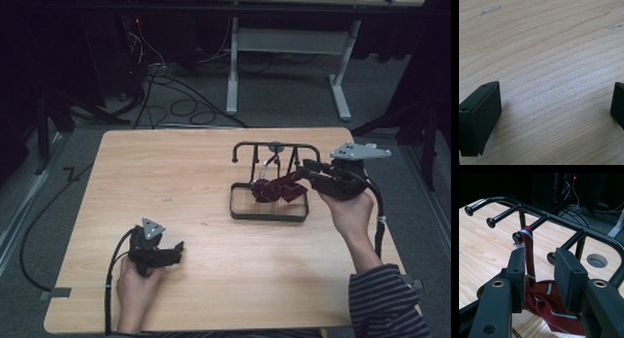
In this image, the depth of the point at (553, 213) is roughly 1749 millimeters.
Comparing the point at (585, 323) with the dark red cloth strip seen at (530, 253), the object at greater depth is the dark red cloth strip seen at (530, 253).
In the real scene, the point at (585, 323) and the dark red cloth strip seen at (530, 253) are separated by 103 millimeters, point to point.
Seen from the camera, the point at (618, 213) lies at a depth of 1782 millimeters.
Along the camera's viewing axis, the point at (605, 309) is 57 millimeters out.
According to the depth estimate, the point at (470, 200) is 1273 millimeters from the camera.
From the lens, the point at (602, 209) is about 1890 millimeters away.
